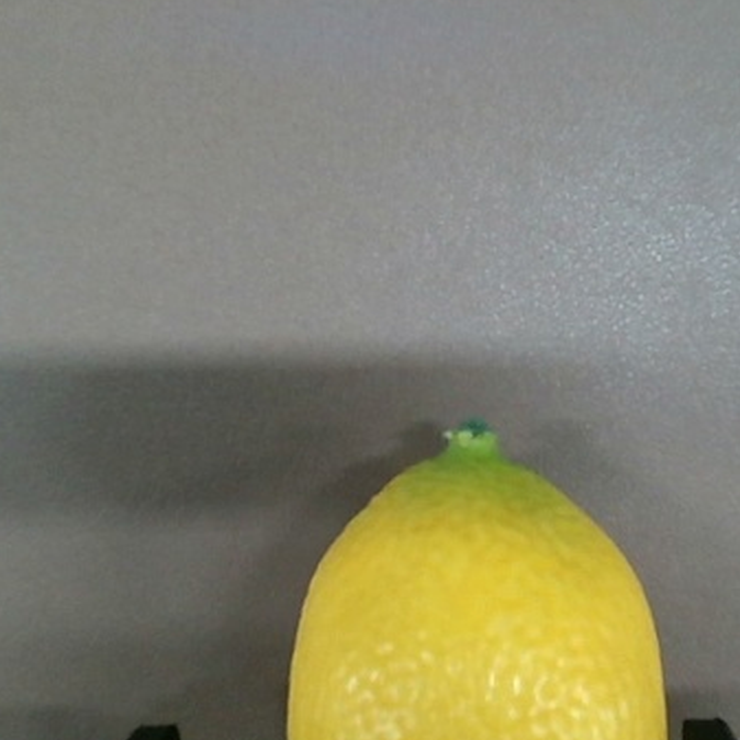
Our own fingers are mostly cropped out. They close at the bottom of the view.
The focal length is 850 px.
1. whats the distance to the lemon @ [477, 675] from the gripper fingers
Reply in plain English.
The lemon @ [477, 675] lies roughly 5.8 centimeters from the fingertips.
